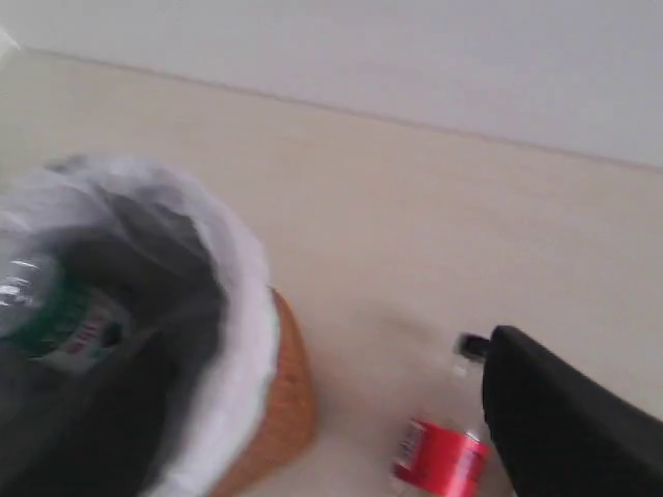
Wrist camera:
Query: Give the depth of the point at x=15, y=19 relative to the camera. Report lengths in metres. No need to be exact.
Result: About 0.72 metres.
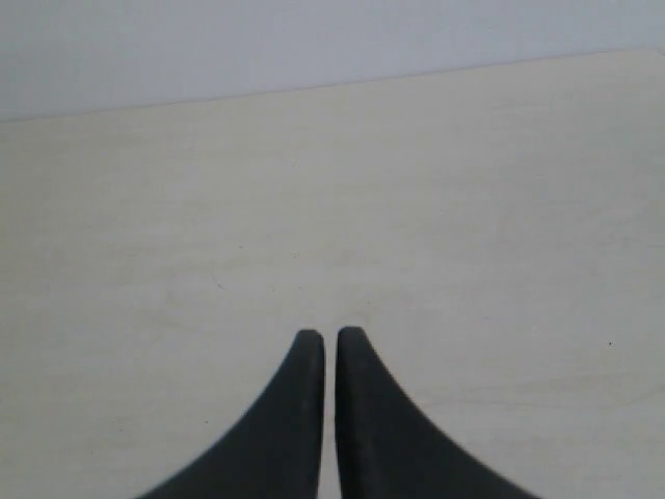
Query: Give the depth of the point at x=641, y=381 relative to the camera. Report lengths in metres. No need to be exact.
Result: About 0.28 metres.
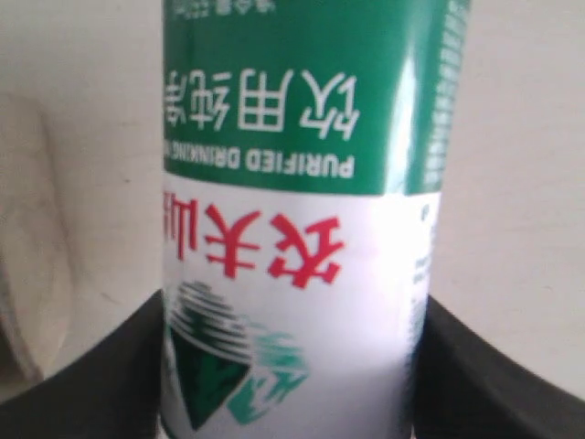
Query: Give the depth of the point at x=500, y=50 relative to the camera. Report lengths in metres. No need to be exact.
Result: About 0.14 metres.
